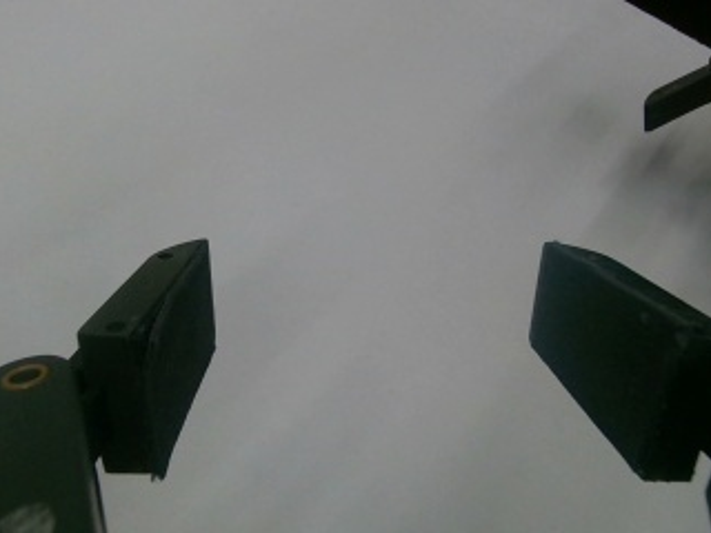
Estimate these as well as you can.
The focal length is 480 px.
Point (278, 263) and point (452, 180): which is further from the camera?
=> Ranking point (278, 263) and point (452, 180) by depth, the farther comes out as point (452, 180).
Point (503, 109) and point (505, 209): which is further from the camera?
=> Ranking point (503, 109) and point (505, 209) by depth, the farther comes out as point (503, 109).
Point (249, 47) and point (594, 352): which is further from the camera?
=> Ranking point (249, 47) and point (594, 352) by depth, the farther comes out as point (249, 47).
